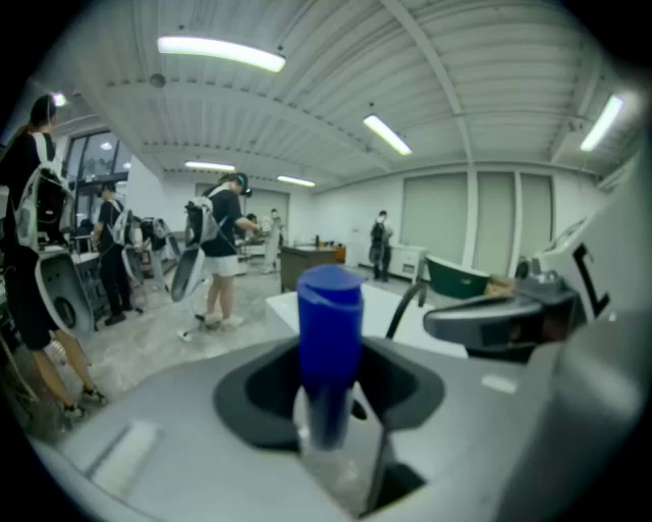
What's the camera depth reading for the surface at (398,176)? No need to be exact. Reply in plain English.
Relative to the camera, the surface at (398,176) sits at a depth of 356 cm.
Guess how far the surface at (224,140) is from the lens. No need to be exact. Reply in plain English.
The surface at (224,140) sits 229 cm from the camera.
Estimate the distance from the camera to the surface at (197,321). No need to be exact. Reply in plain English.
The scene depth at the surface at (197,321) is 131 cm.
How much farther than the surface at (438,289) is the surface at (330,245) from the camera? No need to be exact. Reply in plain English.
The surface at (330,245) sits deeper in the scene than the surface at (438,289), by 249 cm.
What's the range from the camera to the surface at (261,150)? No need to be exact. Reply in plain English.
In camera coordinates, the surface at (261,150) has a depth of 296 cm.
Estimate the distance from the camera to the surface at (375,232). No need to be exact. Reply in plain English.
The z-distance from the camera to the surface at (375,232) is 306 cm.
